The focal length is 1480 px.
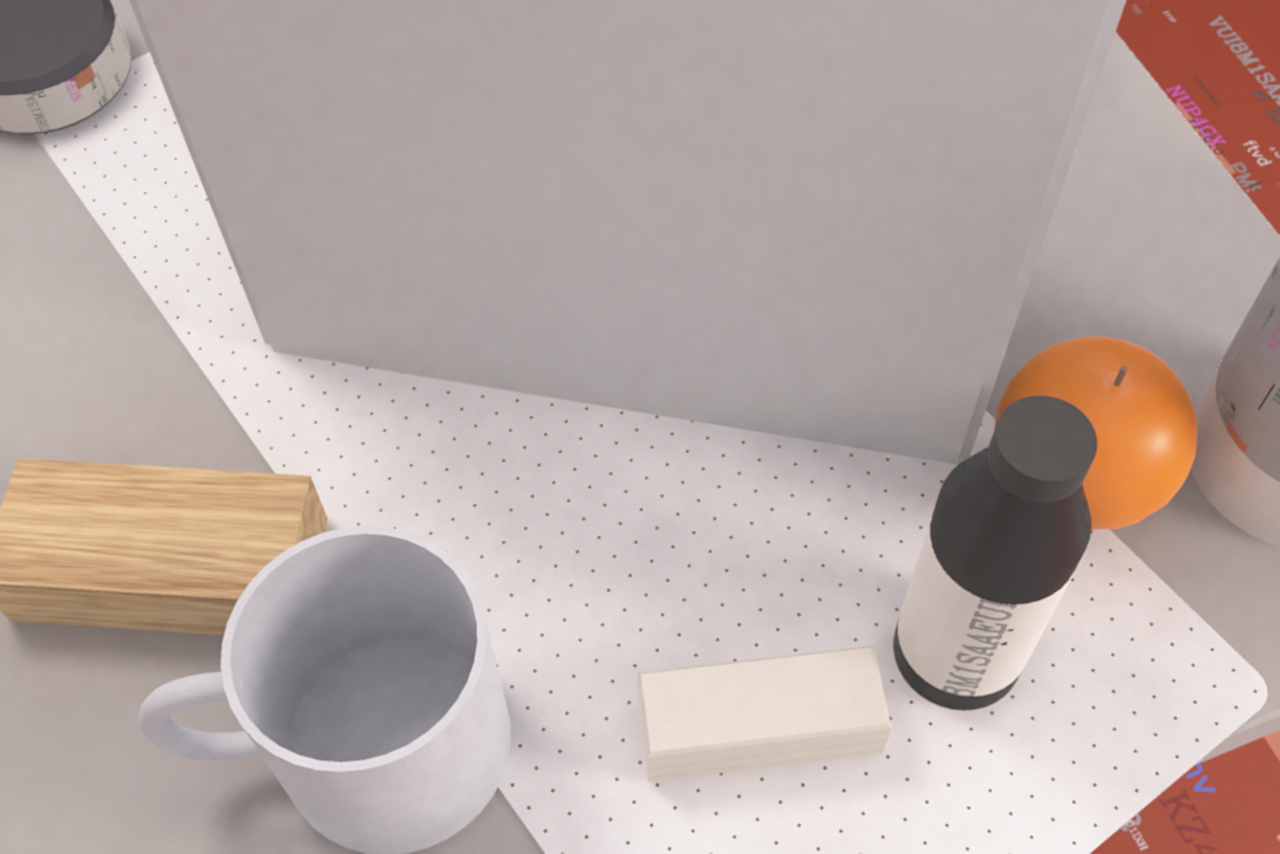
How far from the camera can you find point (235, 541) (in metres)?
0.56

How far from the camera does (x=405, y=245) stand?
1.861 feet

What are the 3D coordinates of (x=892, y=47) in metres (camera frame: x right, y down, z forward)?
(0.074, -0.112, 0.436)

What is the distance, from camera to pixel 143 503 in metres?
0.57

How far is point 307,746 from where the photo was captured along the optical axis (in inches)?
21.79

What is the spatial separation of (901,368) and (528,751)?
0.20 metres

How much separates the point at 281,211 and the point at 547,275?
10.4cm

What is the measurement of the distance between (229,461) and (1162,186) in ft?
1.46

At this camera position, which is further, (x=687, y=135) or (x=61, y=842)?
(x=61, y=842)

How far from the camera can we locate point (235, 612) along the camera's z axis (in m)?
0.49

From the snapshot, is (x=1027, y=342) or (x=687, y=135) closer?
(x=687, y=135)

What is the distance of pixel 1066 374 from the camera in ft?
1.84

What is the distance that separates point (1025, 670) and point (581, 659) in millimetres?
171

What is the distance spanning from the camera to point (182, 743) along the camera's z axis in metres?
0.52

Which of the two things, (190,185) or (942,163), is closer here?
(942,163)

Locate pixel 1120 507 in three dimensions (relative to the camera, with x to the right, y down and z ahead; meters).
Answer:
(0.181, 0.030, 0.559)

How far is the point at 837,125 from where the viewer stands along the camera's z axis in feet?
1.53
